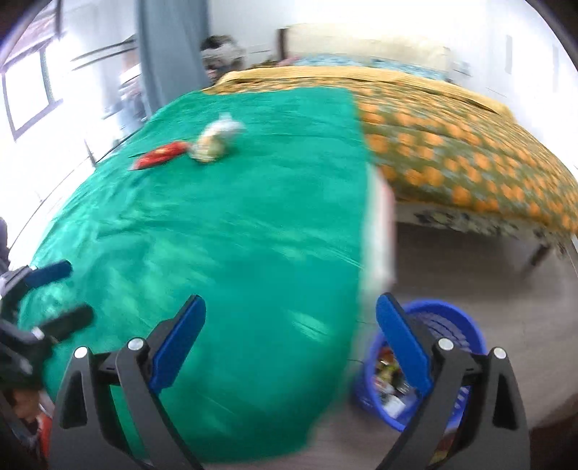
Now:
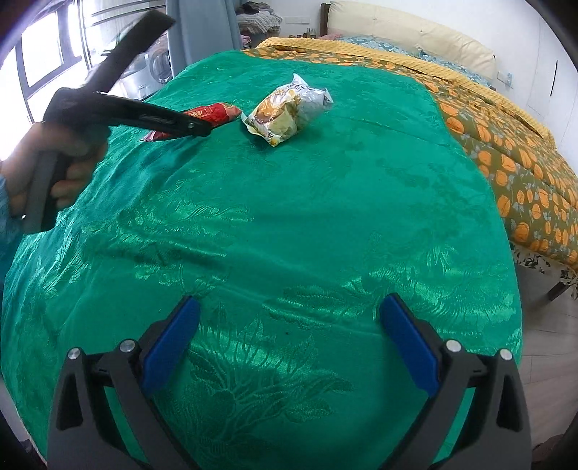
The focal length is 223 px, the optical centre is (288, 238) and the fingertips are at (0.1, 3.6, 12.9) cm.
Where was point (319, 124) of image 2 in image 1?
[241, 144]
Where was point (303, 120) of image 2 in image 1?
[226, 144]
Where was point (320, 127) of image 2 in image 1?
[242, 145]
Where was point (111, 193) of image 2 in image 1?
[110, 204]
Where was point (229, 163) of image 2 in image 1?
[181, 178]
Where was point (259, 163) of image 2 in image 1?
[198, 175]
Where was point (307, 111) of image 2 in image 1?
[228, 138]
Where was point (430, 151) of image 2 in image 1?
[327, 145]
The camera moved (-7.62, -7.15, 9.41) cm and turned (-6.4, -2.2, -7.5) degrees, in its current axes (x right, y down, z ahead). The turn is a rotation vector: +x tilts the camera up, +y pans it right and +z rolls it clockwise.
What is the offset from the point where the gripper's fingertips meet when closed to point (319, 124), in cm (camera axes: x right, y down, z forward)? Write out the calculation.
Same point in image 1: (241, 144)
Lens distortion: too large to triangulate
Depth by eye ≈ 23.1 cm
Right of the camera ≈ 3.5 cm
Down from the camera ≈ -13.1 cm
From the fingertips = (right, down, depth) - fingertips = (3.5, -13.1, 23.1) - (0.1, 3.6, 12.9) = (3.4, -16.7, 10.2) cm
Between the fingers? no
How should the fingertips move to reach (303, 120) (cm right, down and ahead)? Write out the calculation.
Same point in image 1: (226, 144)
Lens distortion: too large to triangulate
Depth by eye ≈ 19.6 cm
Right of the camera ≈ 1.4 cm
Down from the camera ≈ -11.6 cm
From the fingertips = (right, down, depth) - fingertips = (1.4, -11.6, 19.6) - (0.1, 3.6, 12.9) = (1.3, -15.2, 6.7) cm
Between the fingers? no
